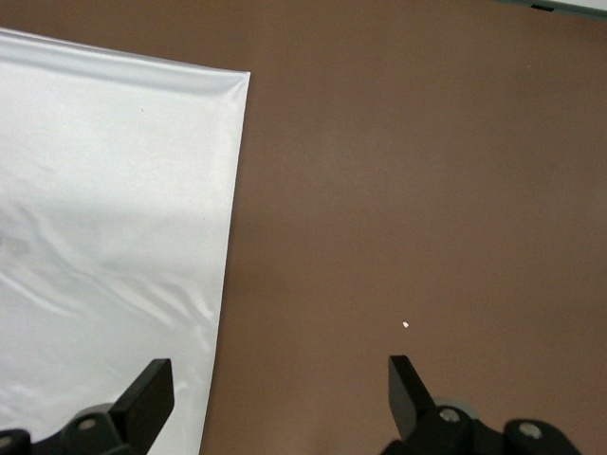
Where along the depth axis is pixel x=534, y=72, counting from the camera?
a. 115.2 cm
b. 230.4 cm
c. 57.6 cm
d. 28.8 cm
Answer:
c. 57.6 cm
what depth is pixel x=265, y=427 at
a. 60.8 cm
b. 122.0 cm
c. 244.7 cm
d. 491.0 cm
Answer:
a. 60.8 cm
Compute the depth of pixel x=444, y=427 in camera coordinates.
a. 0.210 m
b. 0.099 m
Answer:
b. 0.099 m
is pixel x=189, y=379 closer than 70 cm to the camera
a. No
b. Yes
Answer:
b. Yes
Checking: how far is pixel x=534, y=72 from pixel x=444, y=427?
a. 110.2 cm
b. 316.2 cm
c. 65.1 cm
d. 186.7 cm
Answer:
c. 65.1 cm
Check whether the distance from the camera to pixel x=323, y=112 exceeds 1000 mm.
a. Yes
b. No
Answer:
b. No
